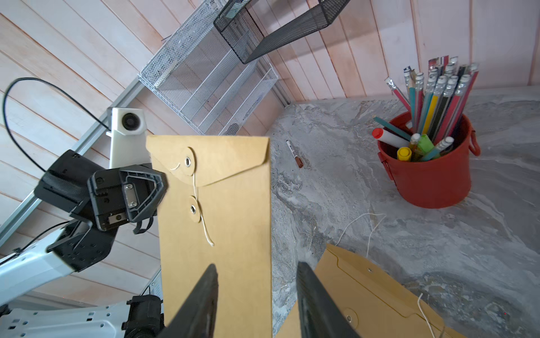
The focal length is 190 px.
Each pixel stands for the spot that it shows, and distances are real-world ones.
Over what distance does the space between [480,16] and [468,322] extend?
16.91 inches

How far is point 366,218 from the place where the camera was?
35.6 cm

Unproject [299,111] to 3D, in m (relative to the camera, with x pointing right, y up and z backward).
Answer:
(0.156, 0.197, -0.727)

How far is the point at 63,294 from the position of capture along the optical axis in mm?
606

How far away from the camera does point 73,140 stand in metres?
0.54

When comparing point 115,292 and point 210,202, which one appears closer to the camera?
point 210,202

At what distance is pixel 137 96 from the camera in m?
0.59

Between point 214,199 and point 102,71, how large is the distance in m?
0.63

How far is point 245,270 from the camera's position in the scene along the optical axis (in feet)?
0.47

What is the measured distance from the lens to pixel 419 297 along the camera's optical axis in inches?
9.96

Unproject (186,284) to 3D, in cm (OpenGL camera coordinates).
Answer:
(-7.8, -11.9, -20.3)

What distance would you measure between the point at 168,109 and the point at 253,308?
2.123ft

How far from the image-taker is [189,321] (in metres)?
0.06

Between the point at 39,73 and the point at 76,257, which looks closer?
the point at 76,257

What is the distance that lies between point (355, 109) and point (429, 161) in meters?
0.34

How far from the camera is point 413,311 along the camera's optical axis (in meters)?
0.25

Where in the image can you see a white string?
[195, 186]

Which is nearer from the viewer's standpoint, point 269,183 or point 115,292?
point 269,183
